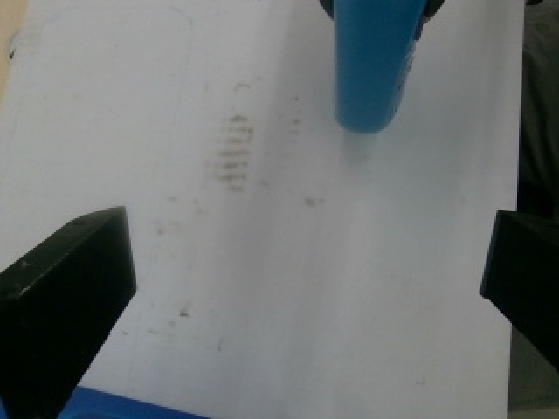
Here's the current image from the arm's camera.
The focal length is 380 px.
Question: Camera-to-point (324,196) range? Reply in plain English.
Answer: I'd estimate 324 mm.

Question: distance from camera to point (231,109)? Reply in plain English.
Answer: It's roughly 352 mm from the lens.

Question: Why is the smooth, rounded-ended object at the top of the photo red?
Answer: The object at the top of the photo is blue, not red.

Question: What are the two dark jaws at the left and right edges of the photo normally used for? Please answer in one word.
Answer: Gripping

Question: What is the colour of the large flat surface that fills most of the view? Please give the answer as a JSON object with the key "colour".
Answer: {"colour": "white"}

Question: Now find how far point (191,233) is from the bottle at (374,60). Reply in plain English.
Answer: Straight line: 210 mm.

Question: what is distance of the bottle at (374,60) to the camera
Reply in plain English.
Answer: That's 202 mm.

